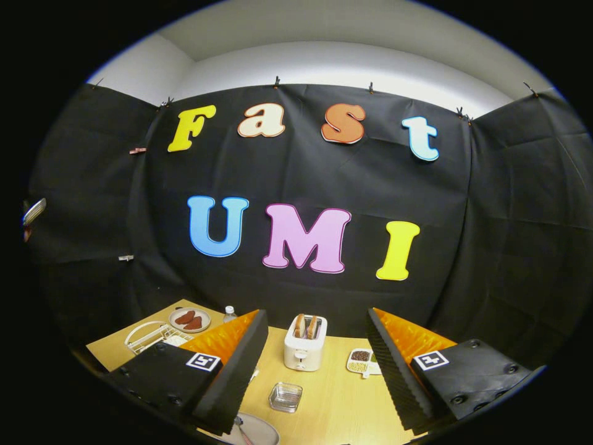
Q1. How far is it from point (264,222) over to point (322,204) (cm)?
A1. Approx. 25.8 centimeters

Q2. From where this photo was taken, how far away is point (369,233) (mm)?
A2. Approx. 789 millimeters

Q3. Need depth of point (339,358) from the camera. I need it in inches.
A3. Approx. 21.9 inches

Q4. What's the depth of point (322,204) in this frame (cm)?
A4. Approx. 81.5 centimeters

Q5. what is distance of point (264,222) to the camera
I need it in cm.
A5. Approx. 84.6 centimeters

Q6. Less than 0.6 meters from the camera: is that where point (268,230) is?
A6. No

